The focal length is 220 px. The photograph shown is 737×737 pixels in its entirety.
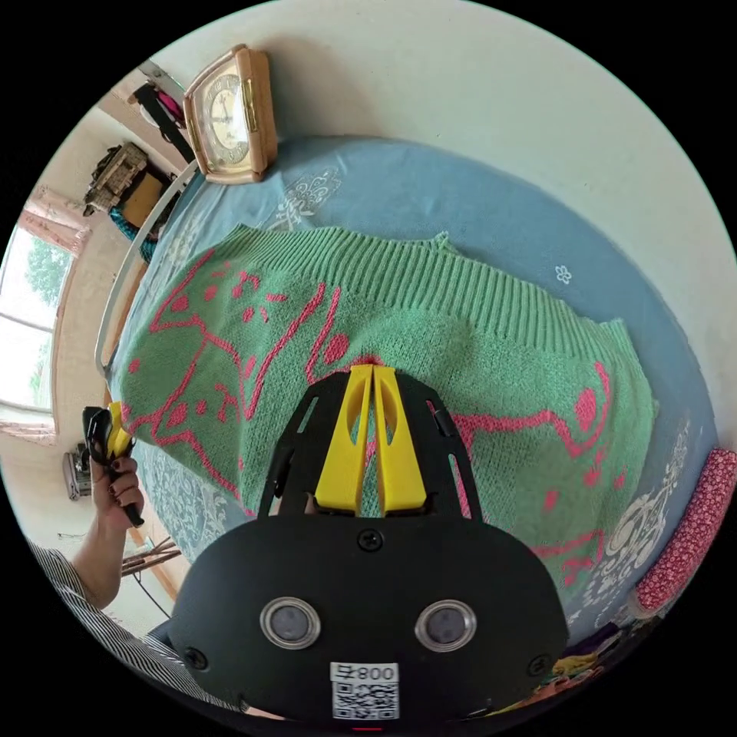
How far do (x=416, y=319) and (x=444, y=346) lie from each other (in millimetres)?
31

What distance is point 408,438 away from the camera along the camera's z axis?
3.07 inches

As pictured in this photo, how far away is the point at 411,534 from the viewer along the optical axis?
4.5cm

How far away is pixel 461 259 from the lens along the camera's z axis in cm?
16.6

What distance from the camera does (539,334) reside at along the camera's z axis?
143mm

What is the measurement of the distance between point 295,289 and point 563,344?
0.803ft

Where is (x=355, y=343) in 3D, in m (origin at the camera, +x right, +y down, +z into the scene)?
(-0.013, -0.024, 0.170)

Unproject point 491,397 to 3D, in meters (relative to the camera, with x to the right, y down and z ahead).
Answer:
(0.085, 0.017, 0.139)

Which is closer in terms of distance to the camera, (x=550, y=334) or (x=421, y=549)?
(x=421, y=549)

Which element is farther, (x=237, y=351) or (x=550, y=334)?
(x=237, y=351)

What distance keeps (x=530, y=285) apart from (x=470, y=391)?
11.7 centimetres

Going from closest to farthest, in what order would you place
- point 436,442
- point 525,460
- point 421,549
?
point 421,549 < point 436,442 < point 525,460

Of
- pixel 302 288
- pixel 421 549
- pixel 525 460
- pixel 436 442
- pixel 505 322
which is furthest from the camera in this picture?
pixel 302 288

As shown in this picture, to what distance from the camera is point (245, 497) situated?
163 mm

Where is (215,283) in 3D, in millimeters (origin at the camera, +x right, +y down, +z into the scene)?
(-204, -117, 223)

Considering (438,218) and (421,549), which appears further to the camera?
(438,218)

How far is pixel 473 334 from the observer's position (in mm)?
153

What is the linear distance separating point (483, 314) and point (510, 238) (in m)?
0.115

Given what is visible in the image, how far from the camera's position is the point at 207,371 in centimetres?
20.0

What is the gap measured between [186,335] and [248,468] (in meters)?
0.187

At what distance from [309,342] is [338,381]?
8.8 centimetres

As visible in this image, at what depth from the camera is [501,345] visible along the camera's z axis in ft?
0.485

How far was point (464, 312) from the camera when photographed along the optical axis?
0.513ft
